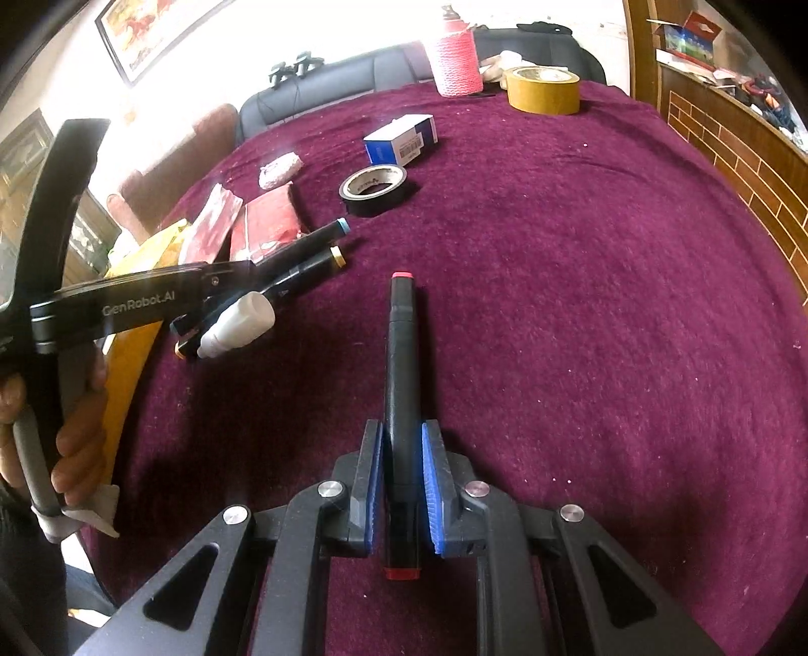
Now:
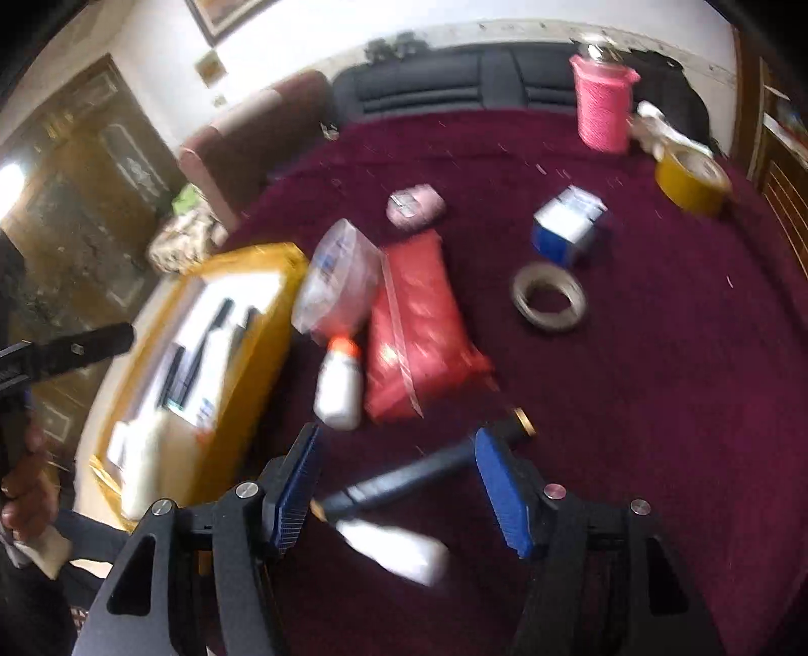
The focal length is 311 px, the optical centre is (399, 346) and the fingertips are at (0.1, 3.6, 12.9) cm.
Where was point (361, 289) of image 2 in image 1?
[220, 222]
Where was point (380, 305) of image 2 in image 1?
[237, 230]
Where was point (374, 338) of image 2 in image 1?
[232, 251]
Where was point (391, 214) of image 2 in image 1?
[260, 182]
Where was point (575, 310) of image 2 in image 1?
[394, 182]
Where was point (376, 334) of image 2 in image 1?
[233, 248]
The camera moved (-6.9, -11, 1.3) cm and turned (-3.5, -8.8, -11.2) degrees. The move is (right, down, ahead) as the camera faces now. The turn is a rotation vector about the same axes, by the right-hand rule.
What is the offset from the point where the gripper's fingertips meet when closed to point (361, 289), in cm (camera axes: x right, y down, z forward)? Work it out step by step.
Same point in image 1: (220, 222)
Lens distortion: too large to triangulate
Estimated depth ≈ 22.8 cm
Right of the camera = (x − centre x) × depth ÷ focal length = (361 − 399) × 22.8 ÷ 311 = -2.8 cm
Down from the camera = (y − centre y) × depth ÷ focal length = (289 − 346) × 22.8 ÷ 311 = -4.2 cm
From the fingertips = (right, down, depth) − fingertips = (-2.8, -4.2, 22.8) − (0.1, 3.6, 12.9) = (-2.9, -7.8, 9.9) cm
Would closing now pinch that exact spot? no
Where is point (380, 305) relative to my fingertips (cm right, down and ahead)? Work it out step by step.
Same point in image 1: (237, 230)
Lens distortion: too large to triangulate
Estimated depth ≈ 23.4 cm
Right of the camera = (x − centre x) × depth ÷ focal length = (380 − 399) × 23.4 ÷ 311 = -1.4 cm
Down from the camera = (y − centre y) × depth ÷ focal length = (305 − 346) × 23.4 ÷ 311 = -3.1 cm
From the fingertips = (right, down, depth) − fingertips = (-1.4, -3.1, 23.4) − (0.1, 3.6, 12.9) = (-1.5, -6.7, 10.5) cm
Would closing now pinch that exact spot? no
